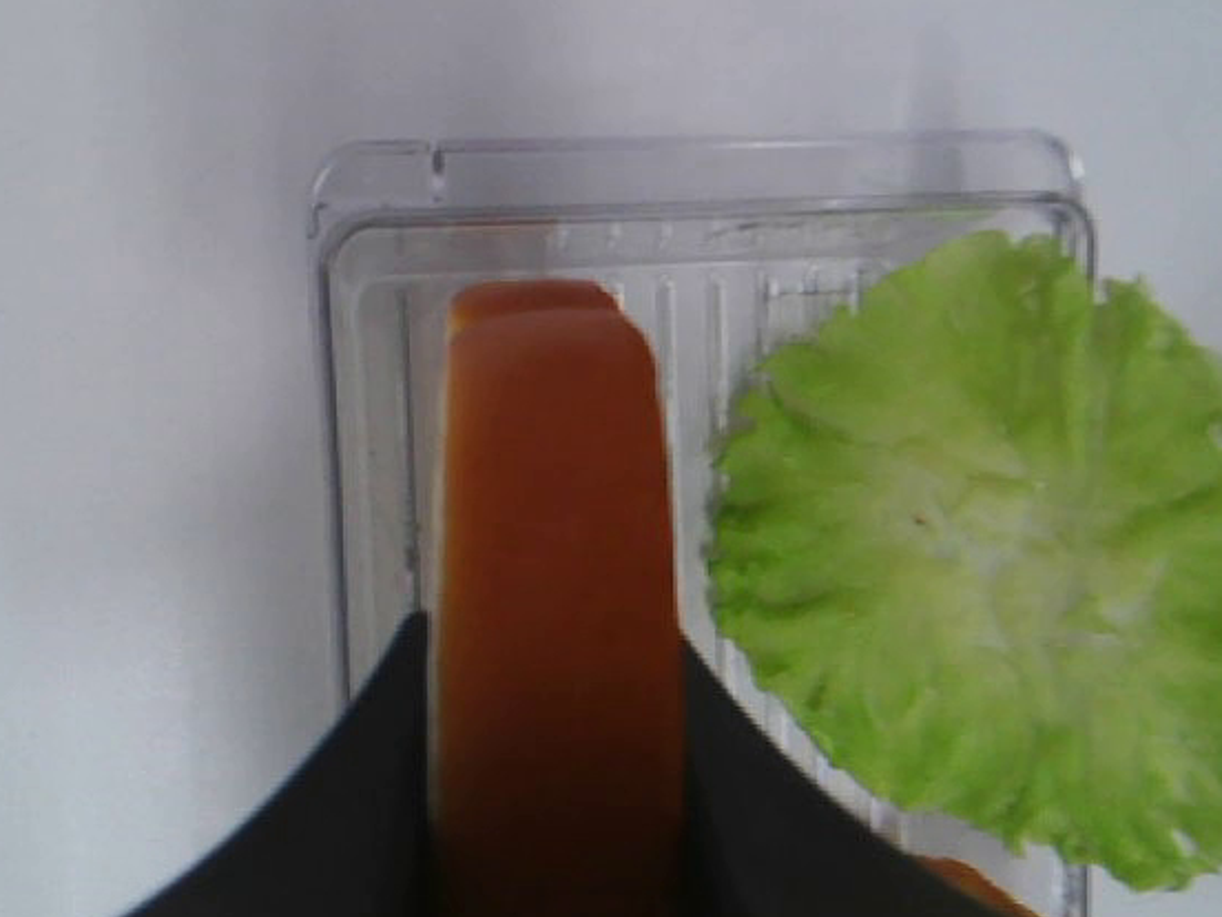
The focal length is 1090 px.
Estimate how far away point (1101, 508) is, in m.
0.187
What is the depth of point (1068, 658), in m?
0.196
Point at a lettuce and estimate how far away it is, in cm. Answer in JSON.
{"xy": [975, 552], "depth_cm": 21.4}
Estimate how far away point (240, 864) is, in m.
0.072
